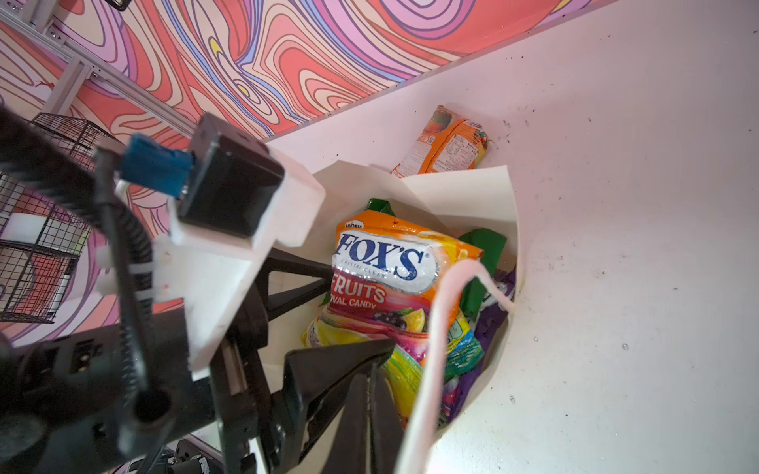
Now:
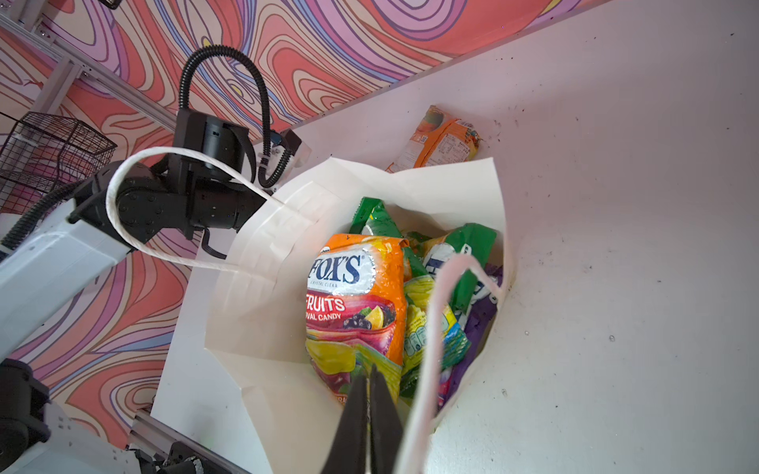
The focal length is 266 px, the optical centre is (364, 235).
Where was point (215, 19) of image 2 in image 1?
[222, 19]
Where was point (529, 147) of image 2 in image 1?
[540, 148]
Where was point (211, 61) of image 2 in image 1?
[218, 61]
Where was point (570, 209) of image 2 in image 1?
[581, 213]
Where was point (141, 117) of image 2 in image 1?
[149, 117]
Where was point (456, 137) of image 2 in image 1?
[464, 138]
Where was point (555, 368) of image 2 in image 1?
[565, 375]
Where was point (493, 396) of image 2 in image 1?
[500, 403]
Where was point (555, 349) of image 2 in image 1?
[565, 356]
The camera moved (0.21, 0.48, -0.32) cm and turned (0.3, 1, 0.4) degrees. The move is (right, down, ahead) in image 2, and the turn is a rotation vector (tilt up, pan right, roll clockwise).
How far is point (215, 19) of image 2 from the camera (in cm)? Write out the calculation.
Same point in image 1: (222, 19)
Lens distortion: small, but non-square pixels can throw off triangulation
Depth ≈ 53.8 cm
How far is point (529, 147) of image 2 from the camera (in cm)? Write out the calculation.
Same point in image 1: (540, 148)
Lens distortion: small
Without the rotation = (540, 148) rotated by (-0.3, -1, -0.4) degrees = (533, 149)
Shift in x = 533 - 529 = 4 px, too small to triangulate
Depth ≈ 38.9 cm
